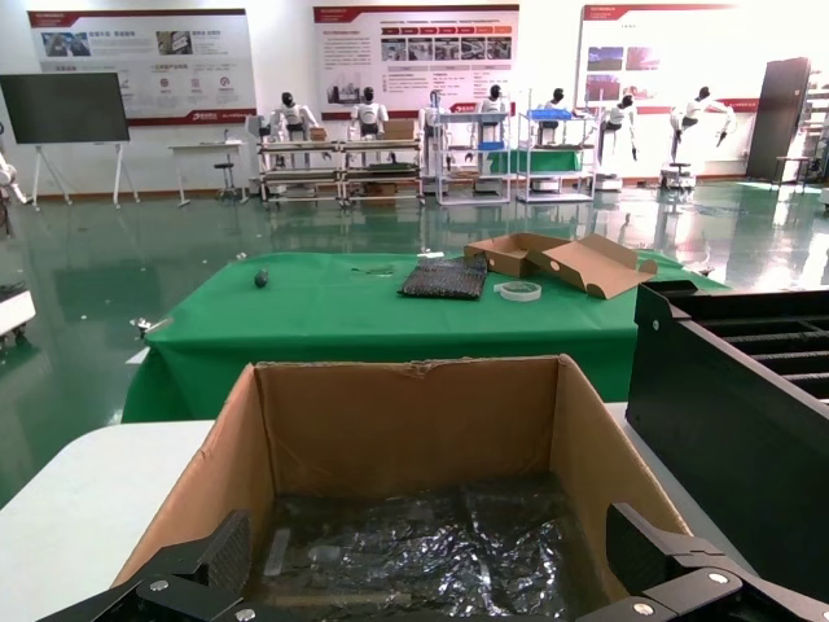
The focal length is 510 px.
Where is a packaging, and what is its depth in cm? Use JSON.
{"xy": [441, 551], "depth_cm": 35.5}
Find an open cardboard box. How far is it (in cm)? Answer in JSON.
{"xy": [570, 259], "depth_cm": 115.7}
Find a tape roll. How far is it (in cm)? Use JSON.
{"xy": [518, 292], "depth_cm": 109.9}
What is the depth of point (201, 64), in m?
7.012
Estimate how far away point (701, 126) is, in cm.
687.3
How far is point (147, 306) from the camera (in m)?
3.411
